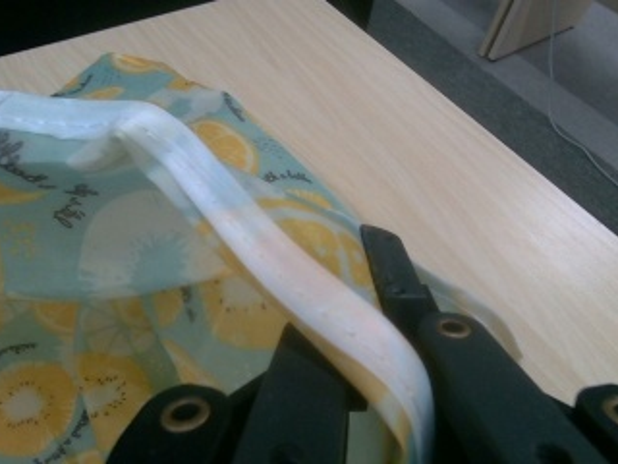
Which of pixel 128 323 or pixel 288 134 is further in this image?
pixel 288 134

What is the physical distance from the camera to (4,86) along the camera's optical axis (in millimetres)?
348

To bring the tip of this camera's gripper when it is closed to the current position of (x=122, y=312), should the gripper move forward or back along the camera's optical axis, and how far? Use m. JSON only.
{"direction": "forward", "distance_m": 0.109}

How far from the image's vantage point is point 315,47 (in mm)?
411

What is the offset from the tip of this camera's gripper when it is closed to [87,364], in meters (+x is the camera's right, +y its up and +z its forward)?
(-0.124, -0.061, 0.103)

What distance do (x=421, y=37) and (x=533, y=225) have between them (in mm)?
1534

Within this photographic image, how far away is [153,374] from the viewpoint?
0.213 metres

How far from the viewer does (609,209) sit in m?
1.218

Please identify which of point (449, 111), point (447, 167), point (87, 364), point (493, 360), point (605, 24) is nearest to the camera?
point (493, 360)

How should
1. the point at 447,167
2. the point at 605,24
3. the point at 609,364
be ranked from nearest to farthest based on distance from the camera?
the point at 609,364 < the point at 447,167 < the point at 605,24

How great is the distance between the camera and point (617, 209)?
1220 mm

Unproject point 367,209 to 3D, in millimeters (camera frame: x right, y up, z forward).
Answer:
(43, 16, 308)

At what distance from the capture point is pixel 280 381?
2.40 inches

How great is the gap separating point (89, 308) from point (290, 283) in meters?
0.188

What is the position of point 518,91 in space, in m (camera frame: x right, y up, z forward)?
(0.755, 0.505, 1.484)

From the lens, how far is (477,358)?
0.207ft

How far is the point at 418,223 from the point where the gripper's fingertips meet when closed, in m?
0.204

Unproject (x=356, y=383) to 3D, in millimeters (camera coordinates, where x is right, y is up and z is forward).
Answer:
(7, -23, 64)

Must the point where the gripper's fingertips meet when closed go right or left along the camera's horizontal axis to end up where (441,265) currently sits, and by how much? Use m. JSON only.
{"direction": "right", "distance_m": 0.079}

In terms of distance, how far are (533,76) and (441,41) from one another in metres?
0.371

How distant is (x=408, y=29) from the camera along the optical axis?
5.378 feet

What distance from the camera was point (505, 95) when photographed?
146.5 cm

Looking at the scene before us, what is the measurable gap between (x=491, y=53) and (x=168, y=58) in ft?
5.004

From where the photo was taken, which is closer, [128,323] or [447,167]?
[128,323]

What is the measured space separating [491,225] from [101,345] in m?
0.266

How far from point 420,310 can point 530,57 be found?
1.881 meters

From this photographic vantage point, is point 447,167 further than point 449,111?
No
